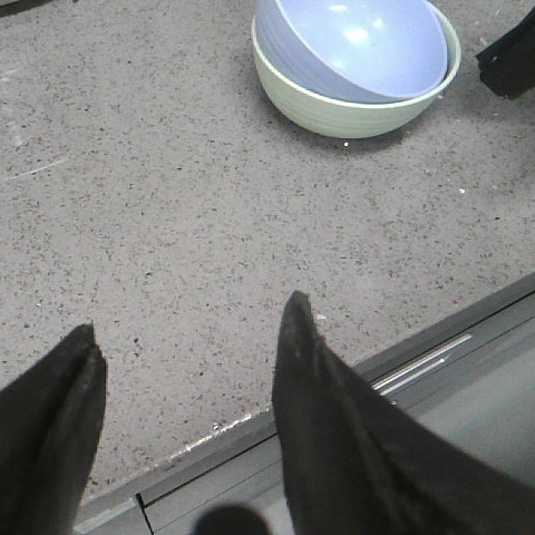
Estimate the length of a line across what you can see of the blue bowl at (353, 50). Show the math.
True size: about 11.8 cm
Edge pixels: (263, 51), (447, 51)
Size in the image = 447 - 263 = 184 px
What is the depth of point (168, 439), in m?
0.267
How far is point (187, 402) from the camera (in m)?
0.277
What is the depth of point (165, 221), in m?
0.338
